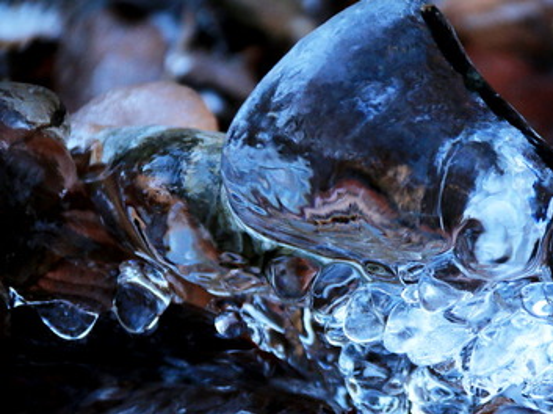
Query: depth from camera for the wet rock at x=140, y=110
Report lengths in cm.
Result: About 53.9 centimeters from the camera.
